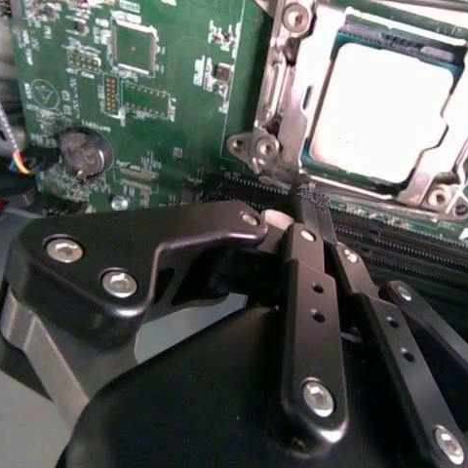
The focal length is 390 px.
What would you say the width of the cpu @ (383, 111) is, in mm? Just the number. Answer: 44
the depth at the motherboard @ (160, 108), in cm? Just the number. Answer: 15.5
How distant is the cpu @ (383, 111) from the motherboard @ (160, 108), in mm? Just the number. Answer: 87
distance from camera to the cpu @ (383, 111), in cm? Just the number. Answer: 13.2
